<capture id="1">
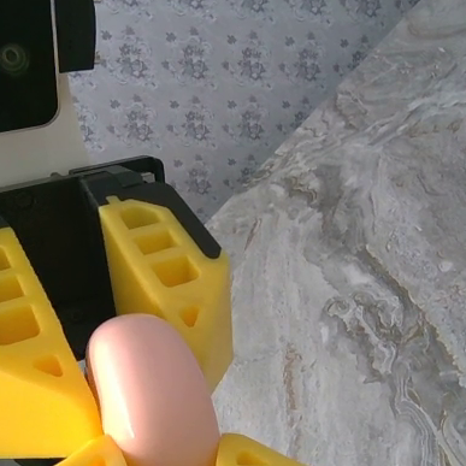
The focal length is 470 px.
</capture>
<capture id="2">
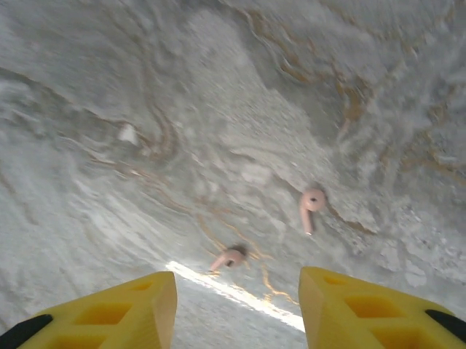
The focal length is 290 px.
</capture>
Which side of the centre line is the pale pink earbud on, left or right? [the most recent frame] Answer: right
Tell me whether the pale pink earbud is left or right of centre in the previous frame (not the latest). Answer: left
